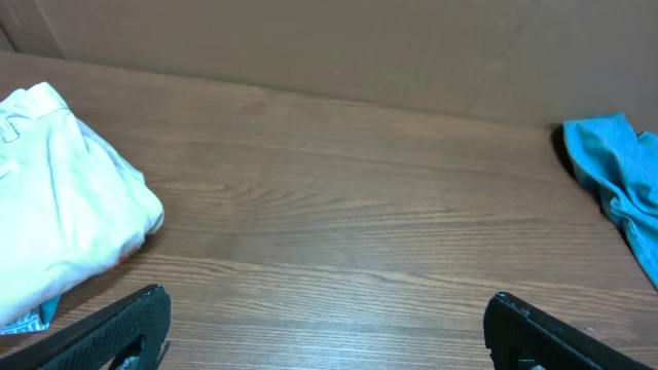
In order to align with the white garment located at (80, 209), should the arm translate left or right? Tell me briefly. Left, judging by the image.
How far should the end effector advance along its axis to be level with the white garment? Tell me briefly. 8.6 inches.
